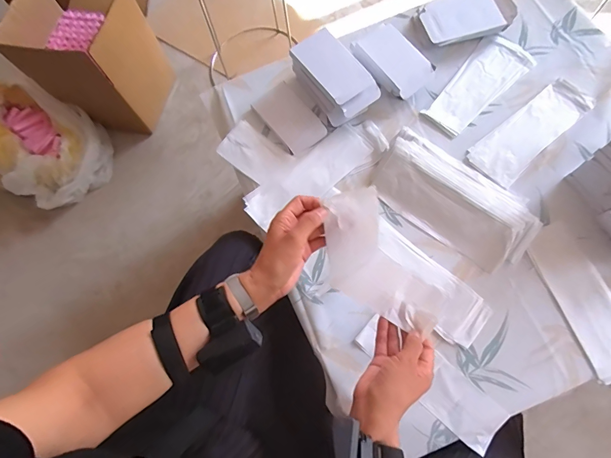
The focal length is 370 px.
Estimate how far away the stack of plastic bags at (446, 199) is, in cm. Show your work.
Edges: (383, 157), (525, 249)
Real span ≈ 30.1 cm
Span in pixels = √((525 − 383)² + (249 − 157)²) = 169 px
Depth = focal length × real span / span in pixels = 370 × 30.1 / 169 = 65.9 cm
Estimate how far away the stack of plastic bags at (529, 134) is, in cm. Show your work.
Edges: (482, 173), (572, 87)
Real span ≈ 24.0 cm
Span in pixels = √((572 − 482)² + (173 − 87)²) = 124 px
Depth = focal length × real span / span in pixels = 370 × 24.0 / 124 = 71.6 cm
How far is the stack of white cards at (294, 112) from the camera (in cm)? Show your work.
Edges: (270, 89), (313, 145)
Real span ≈ 14.3 cm
Span in pixels = √((313 − 270)² + (145 − 89)²) = 71 px
Depth = focal length × real span / span in pixels = 370 × 14.3 / 71 = 74.5 cm
